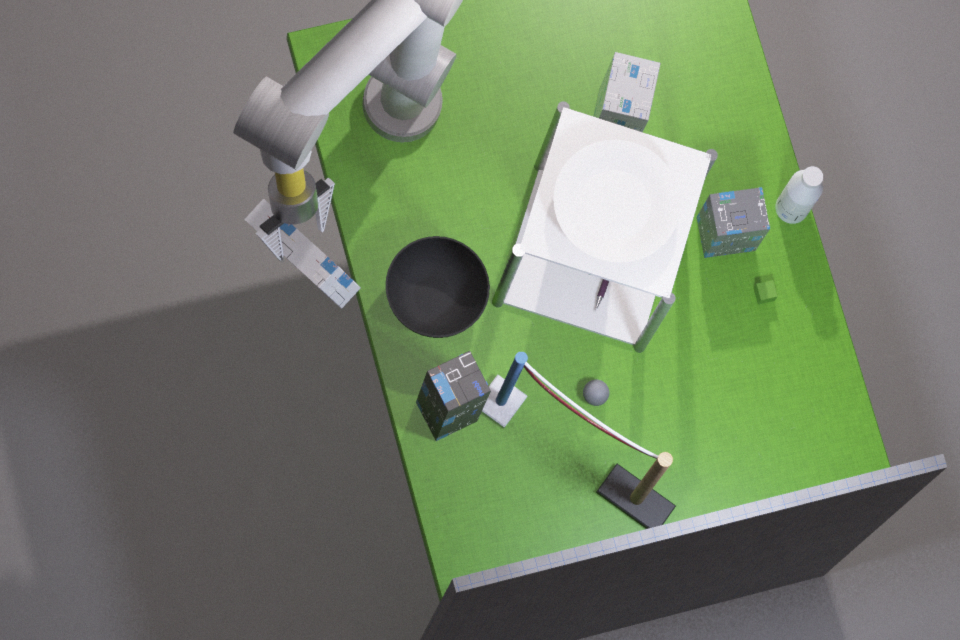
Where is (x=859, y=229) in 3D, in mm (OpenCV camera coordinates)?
(649, -155, 5636)

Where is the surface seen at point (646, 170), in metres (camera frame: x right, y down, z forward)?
(0.235, -0.211, 4.657)

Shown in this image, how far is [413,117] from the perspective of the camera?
490.9cm

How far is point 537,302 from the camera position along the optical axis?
4.888 metres

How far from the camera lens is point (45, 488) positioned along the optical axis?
538.0 cm

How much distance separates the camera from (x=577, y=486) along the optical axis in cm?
483.2

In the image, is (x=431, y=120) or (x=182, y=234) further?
(x=182, y=234)

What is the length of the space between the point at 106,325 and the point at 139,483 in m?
0.273

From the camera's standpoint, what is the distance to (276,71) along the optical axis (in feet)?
18.377

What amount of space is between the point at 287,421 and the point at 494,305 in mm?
687

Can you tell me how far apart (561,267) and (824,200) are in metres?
0.883

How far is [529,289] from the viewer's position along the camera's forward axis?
4.892 metres

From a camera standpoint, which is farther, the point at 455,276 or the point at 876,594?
the point at 876,594

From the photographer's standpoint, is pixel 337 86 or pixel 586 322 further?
pixel 586 322

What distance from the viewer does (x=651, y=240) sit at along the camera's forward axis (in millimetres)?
4627

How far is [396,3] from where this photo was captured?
14.340 ft

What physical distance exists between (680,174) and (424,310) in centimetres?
45.9
